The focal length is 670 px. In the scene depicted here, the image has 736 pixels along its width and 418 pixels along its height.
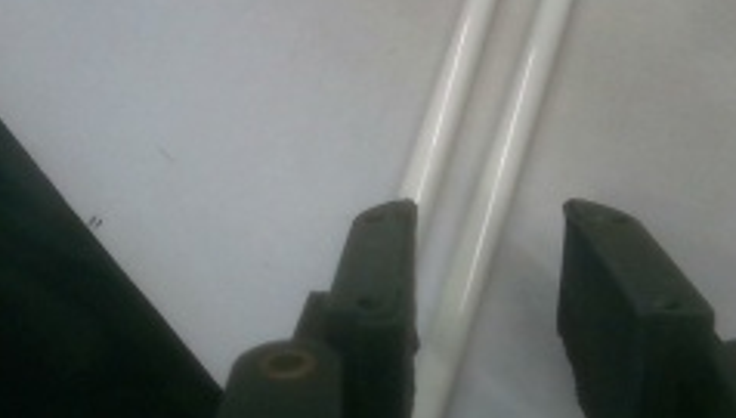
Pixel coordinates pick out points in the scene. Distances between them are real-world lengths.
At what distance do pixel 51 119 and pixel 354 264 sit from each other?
102 mm

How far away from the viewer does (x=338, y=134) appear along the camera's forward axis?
14.0cm

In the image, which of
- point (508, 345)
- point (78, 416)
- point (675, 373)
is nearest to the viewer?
point (675, 373)

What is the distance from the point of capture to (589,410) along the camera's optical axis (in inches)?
3.35

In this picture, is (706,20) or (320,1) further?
(320,1)

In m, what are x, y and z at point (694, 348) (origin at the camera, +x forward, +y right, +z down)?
(0.067, 0.034, 0.015)

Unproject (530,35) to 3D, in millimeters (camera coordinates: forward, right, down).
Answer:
(136, 34, -36)

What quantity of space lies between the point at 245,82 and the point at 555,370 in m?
0.087

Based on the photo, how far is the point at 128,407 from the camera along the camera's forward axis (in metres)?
0.193

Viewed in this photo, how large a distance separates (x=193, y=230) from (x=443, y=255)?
52 millimetres

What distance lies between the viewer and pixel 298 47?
0.483 ft

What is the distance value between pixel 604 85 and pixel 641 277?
0.218ft

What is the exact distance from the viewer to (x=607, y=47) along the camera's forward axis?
0.434 feet

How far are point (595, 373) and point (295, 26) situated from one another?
0.100 meters

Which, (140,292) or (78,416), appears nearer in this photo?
(140,292)

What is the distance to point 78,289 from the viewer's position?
0.214 m

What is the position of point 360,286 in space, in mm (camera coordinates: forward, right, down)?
(80, -1, 9)

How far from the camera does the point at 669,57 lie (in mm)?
129

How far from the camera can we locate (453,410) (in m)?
0.120

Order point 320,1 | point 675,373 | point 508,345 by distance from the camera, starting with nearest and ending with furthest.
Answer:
1. point 675,373
2. point 508,345
3. point 320,1

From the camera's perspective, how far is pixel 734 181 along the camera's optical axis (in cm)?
11.9

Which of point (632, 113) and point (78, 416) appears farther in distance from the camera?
point (78, 416)
